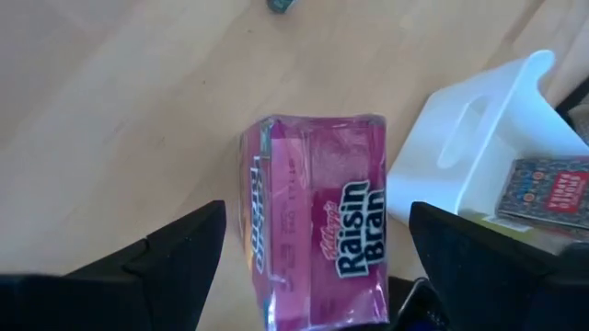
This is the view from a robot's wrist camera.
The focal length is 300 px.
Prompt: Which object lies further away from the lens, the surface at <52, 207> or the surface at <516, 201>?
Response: The surface at <516, 201> sits farther back.

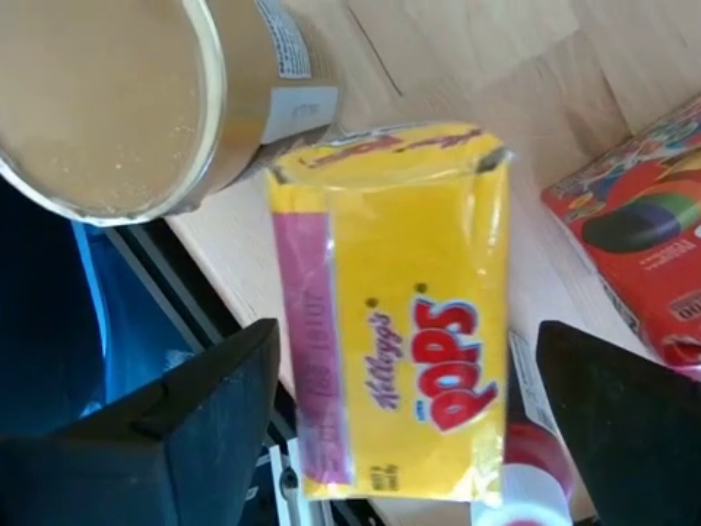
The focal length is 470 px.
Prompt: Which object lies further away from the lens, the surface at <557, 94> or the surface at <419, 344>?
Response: The surface at <557, 94> sits farther back.

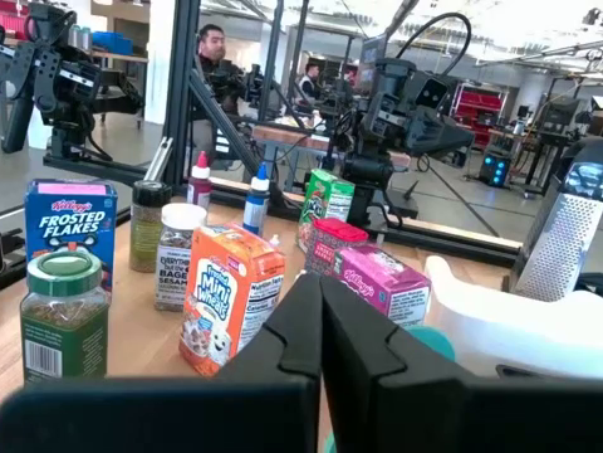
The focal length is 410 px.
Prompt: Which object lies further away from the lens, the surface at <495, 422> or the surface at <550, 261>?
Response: The surface at <550, 261> sits farther back.

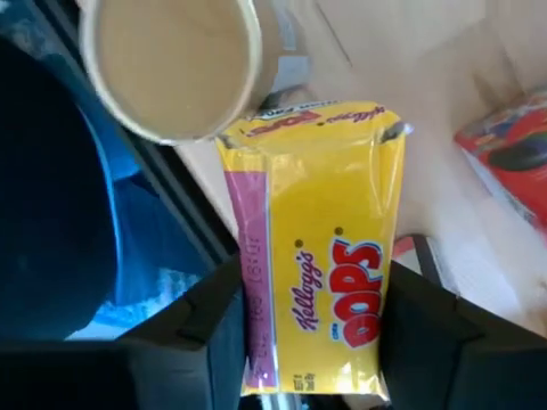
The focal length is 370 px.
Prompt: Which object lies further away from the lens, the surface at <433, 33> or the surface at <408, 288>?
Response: The surface at <433, 33> sits farther back.

